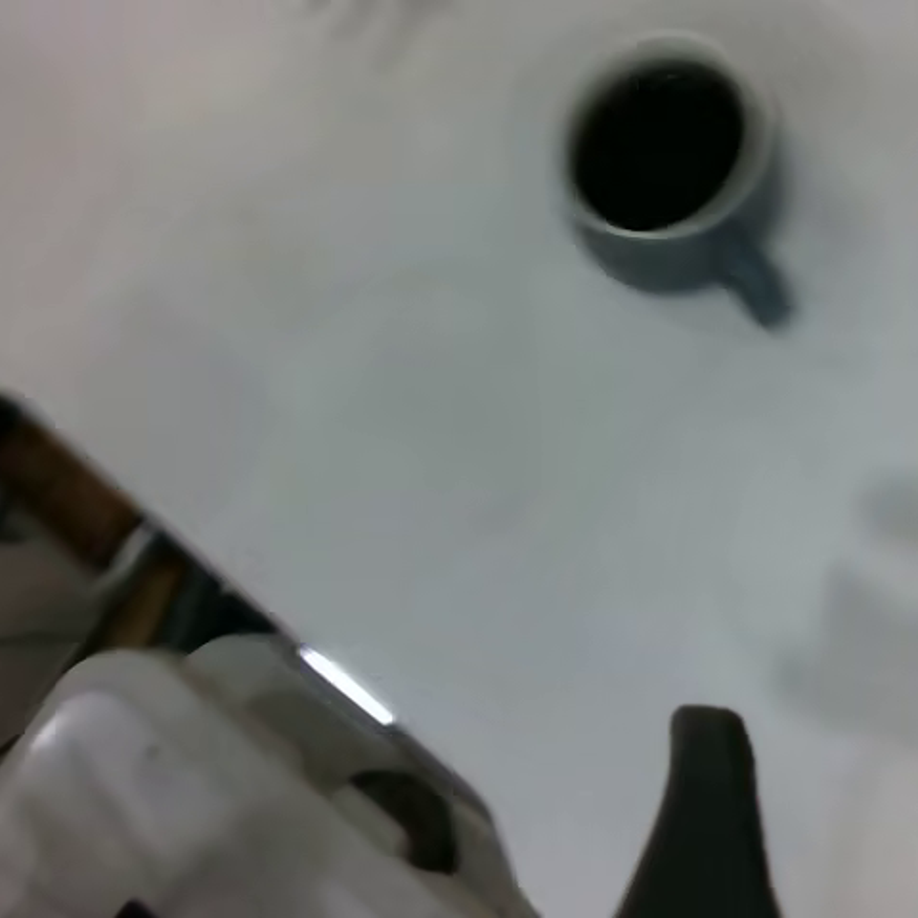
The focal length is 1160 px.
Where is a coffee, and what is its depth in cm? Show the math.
Position in the image: (658, 138)
Edge pixels: (592, 210), (725, 77)
Size in pixels = sqrt((725 - 592)^2 + (210 - 77)^2) = 188 px
Actual size ≈ 7.3 cm
Distance from the camera = focal length * actual size / size in pixels = 1160 * 7.3 / 188 = 45.0 cm
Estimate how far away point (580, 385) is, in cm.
54.5
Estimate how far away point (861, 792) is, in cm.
50.7
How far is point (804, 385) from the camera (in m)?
0.523
